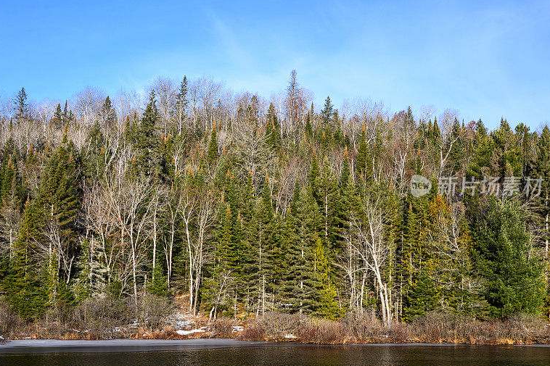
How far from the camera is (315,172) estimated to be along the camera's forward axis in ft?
219

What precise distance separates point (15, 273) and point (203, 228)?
826 inches

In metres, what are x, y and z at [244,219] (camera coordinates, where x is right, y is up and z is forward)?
(-3.93, -4.84, 56.18)

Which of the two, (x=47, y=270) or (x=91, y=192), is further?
(x=91, y=192)

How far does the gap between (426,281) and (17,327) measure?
4124 centimetres

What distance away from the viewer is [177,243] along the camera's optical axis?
5932 cm

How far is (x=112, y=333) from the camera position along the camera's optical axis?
133 feet

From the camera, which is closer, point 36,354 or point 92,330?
point 36,354

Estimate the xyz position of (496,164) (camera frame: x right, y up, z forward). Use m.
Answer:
(31.59, 2.68, 60.91)

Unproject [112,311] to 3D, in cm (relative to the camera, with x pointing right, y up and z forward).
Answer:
(-1588, -1253, 4210)

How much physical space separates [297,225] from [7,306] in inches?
1239

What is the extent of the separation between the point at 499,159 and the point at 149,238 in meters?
49.2

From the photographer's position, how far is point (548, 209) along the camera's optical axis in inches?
2220

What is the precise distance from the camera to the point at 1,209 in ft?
185

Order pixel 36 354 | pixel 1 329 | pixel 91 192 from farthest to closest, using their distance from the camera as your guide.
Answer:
1. pixel 91 192
2. pixel 1 329
3. pixel 36 354

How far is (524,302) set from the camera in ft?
138

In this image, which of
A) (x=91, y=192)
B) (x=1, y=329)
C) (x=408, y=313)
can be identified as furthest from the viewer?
(x=91, y=192)

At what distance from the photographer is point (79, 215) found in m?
54.8

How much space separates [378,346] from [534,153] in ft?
160

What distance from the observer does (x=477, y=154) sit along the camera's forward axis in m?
69.5

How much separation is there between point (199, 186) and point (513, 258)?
3912 cm

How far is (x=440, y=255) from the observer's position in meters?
47.6
